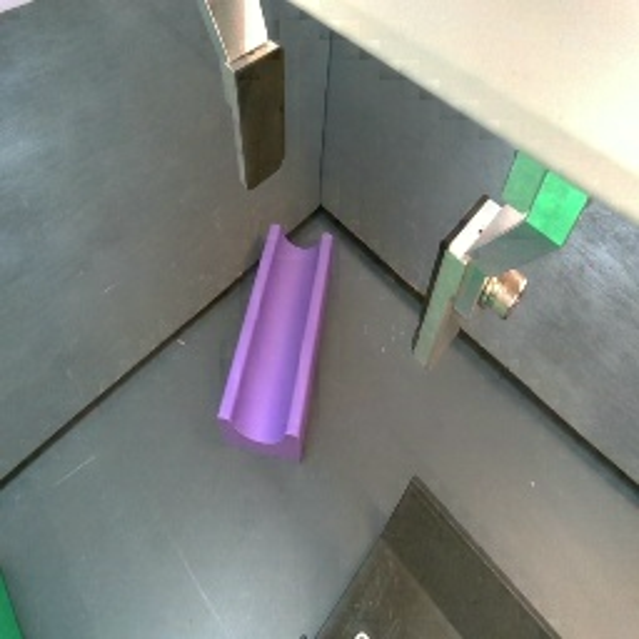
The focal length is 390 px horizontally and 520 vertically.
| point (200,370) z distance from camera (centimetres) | 32.7 |
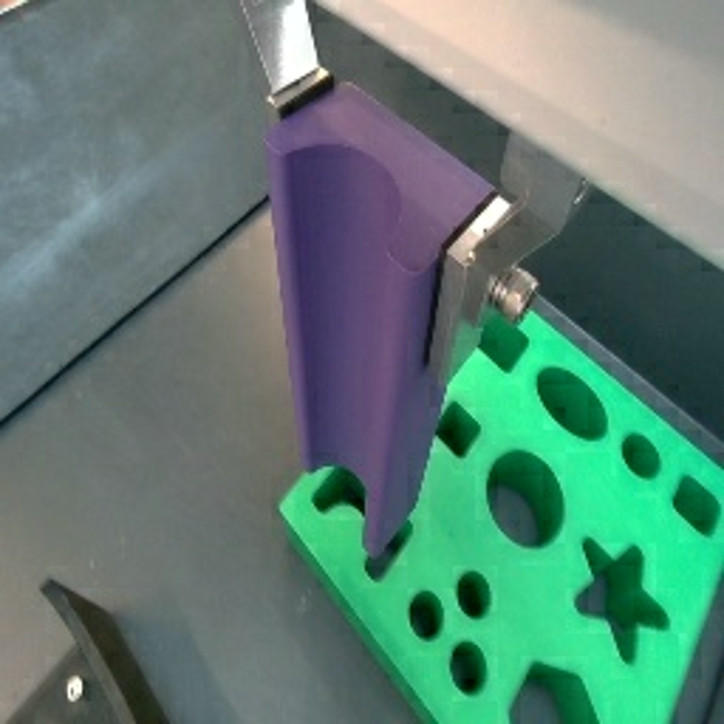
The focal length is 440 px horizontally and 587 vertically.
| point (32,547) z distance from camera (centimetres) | 33.3 |
